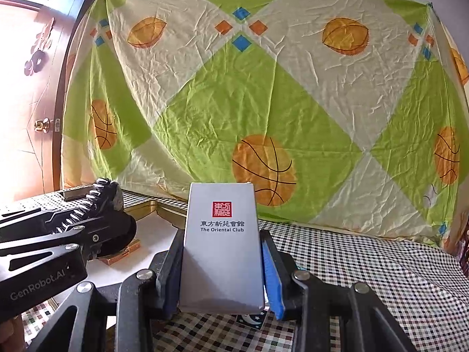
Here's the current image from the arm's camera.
How far do you reckon the red logo @ (220, 208) is from the white carton @ (222, 262), in meters? Return JSON.
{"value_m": 0.031}
0.02 meters of clearance, enough for the white carton? Return JSON.
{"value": false}
